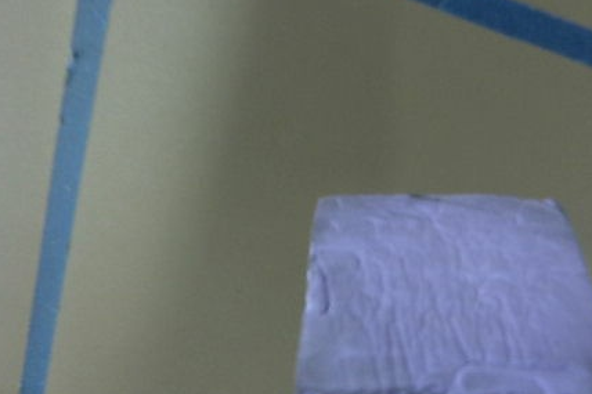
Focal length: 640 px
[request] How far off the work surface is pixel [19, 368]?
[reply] 0.0 in
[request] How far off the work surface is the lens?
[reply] 7.4 in
